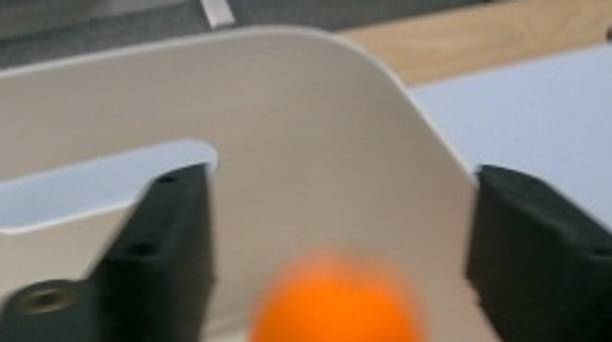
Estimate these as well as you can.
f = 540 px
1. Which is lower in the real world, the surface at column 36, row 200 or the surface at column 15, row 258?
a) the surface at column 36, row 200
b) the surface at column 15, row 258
a
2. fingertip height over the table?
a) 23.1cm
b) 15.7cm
b
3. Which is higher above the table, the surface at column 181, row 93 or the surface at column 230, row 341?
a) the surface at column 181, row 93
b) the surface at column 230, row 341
a
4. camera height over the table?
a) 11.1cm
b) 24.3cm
b
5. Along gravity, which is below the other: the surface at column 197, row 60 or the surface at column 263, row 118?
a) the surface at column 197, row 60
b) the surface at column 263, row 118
b
